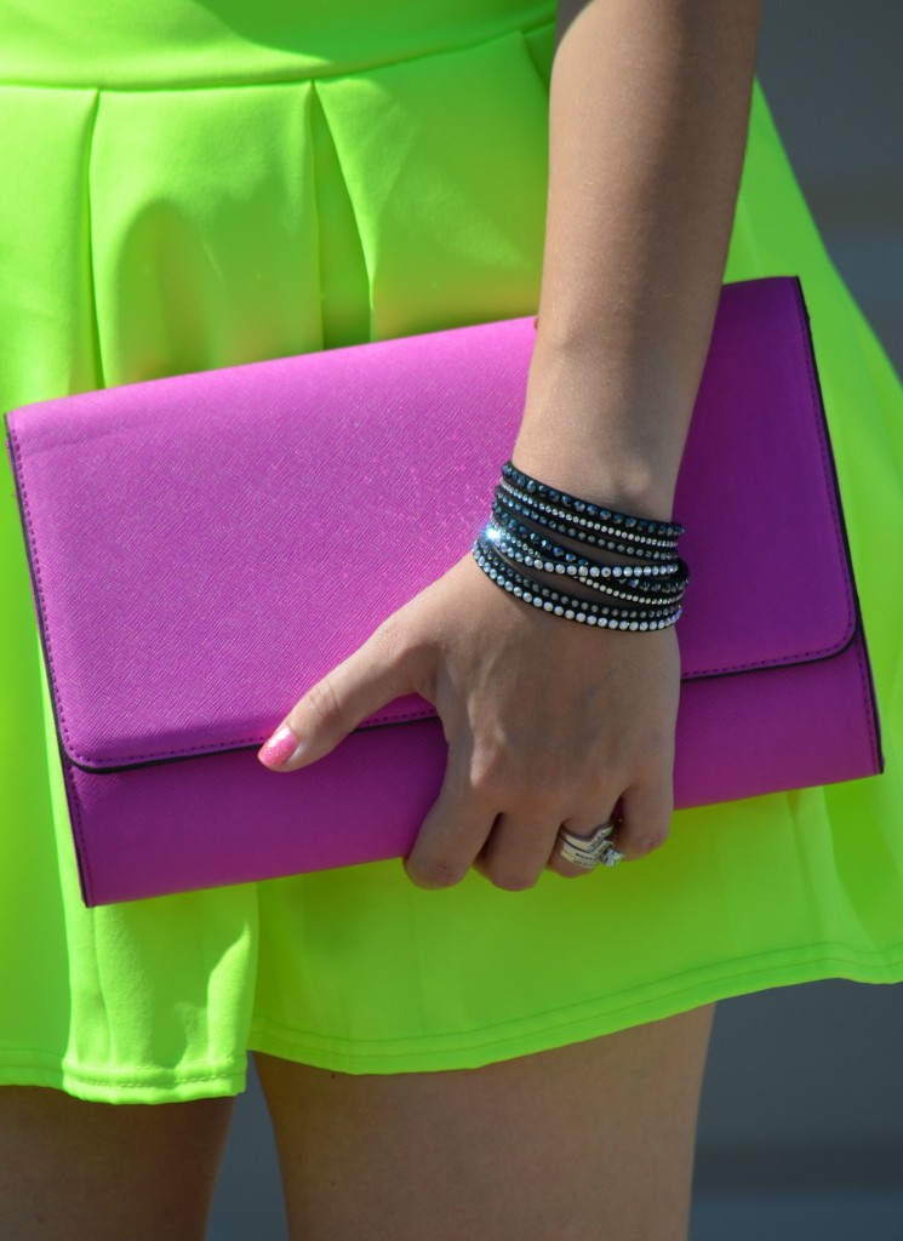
(1) How long would the wrap bracelet @ [587, 565] be if I held it up to a ruler in m?
Solution: 0.064 meters
(2) I'd like the distance from the camera to the wrap bracelet @ [587, 565]. Answer in m.
Solution: 0.756 meters
